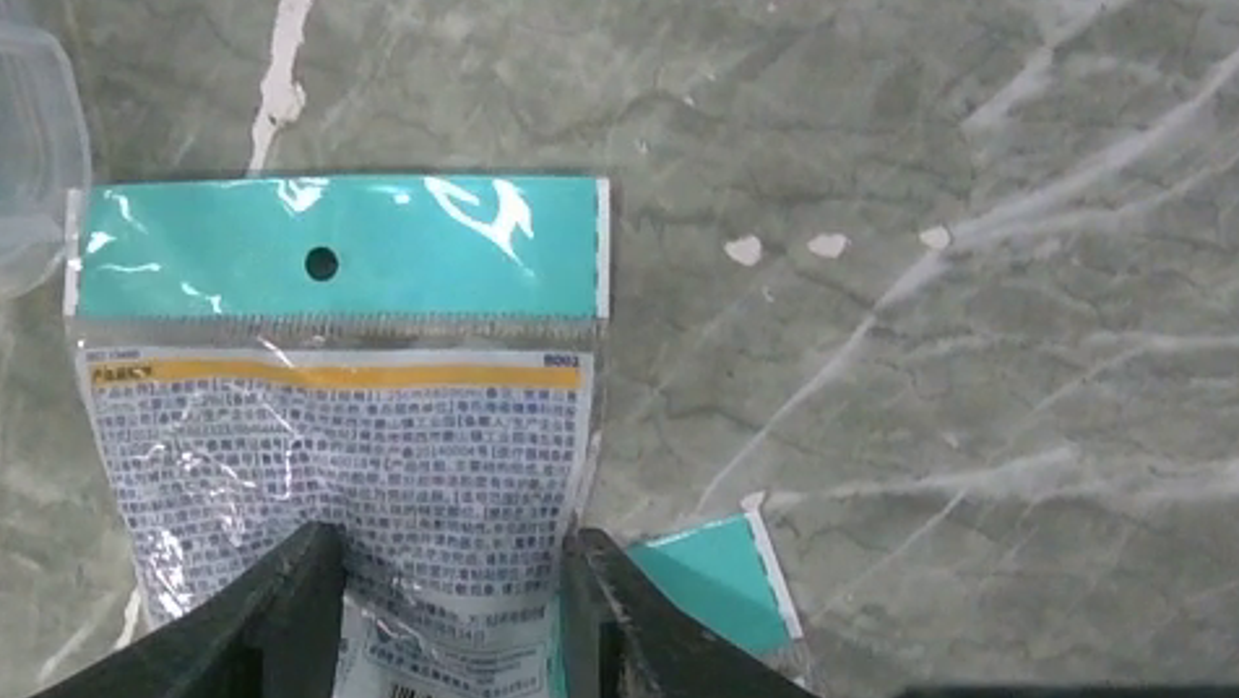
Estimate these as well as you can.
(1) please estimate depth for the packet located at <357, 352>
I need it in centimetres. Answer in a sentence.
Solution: The z-distance from the camera to the packet located at <357, 352> is 15 centimetres.
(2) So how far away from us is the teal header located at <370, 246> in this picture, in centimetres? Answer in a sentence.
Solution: The distance from the camera to the teal header located at <370, 246> is 15 centimetres.
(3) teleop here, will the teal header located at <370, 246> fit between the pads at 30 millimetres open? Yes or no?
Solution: yes
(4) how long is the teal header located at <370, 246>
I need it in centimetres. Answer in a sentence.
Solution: Measured end to end, the teal header located at <370, 246> is approximately 8 centimetres.
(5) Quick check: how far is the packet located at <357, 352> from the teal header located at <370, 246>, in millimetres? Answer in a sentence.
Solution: Measured in 3D, the distance from the packet located at <357, 352> to the teal header located at <370, 246> is 15 millimetres.
